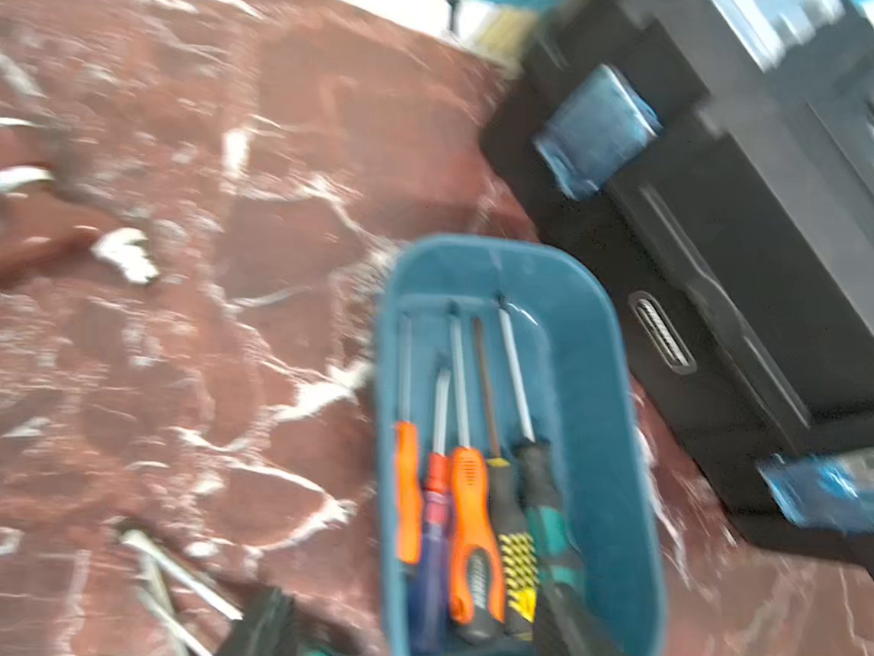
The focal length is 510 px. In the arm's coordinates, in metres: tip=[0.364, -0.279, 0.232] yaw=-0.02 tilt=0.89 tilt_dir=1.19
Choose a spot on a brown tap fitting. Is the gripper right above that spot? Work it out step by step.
Brown tap fitting: pixel (52, 229)
Going straight down, the gripper lands at: (256, 541)
Gap right in the image ≈ -0.124 m
Gap up in the image ≈ 0.150 m
Image right, in the arm's axes = (cos(yaw), sin(yaw)) = (cos(-0.02), sin(-0.02)) = (1.000, -0.020)
Image up, in the arm's axes = (-sin(yaw), cos(yaw)) = (0.020, 1.000)
Move = gap right × image right + gap up × image up = -0.124 × (1.000, -0.020) + 0.150 × (0.020, 1.000) = (-0.121, 0.152) m
Goal = tip + move = (0.364, -0.279) + (-0.121, 0.152) = (0.243, -0.127) m
Length of the move = √((-0.121)² + 0.152²) = 0.194 m
Lined up (within 0.02 m)? 0.194 ≥ 0.02, so no
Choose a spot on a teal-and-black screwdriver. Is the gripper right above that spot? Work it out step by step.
Teal-and-black screwdriver: pixel (560, 562)
Going straight down, the gripper lands at: (256, 541)
Gap right in the image ≈ 0.177 m
Gap up in the image ≈ -0.012 m
Image right, in the arm's axes = (cos(yaw), sin(yaw)) = (cos(-0.02), sin(-0.02)) = (1.000, -0.020)
Image up, in the arm's axes = (-sin(yaw), cos(yaw)) = (0.020, 1.000)
Move = gap right × image right + gap up × image up = 0.177 × (1.000, -0.020) + (-0.012) × (0.020, 1.000) = (0.177, -0.016) m
Goal = tip + move = (0.364, -0.279) + (0.177, -0.016) = (0.541, -0.295) m
Length of the move = √(0.177² + (-0.016)²) = 0.178 m
Lined up (within 0.02 m)? 0.178 ≥ 0.02, so no
